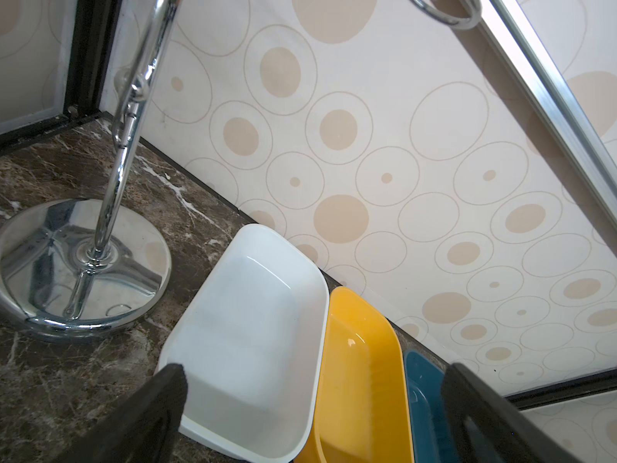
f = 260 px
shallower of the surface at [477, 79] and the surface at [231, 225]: the surface at [477, 79]
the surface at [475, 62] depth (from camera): 32.8 centimeters
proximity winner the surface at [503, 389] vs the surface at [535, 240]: the surface at [535, 240]
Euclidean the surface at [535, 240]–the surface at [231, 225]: 54.4 centimeters
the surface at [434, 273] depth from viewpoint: 54.2 centimeters
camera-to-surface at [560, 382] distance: 68.4 centimeters
